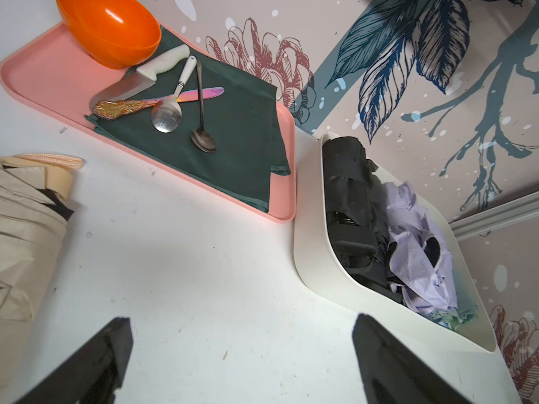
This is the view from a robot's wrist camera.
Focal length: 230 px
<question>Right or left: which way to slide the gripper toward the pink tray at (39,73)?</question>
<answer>left</answer>
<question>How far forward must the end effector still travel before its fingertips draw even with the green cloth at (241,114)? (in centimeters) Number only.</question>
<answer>36.2</answer>
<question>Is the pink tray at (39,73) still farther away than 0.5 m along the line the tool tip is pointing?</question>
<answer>Nope.</answer>
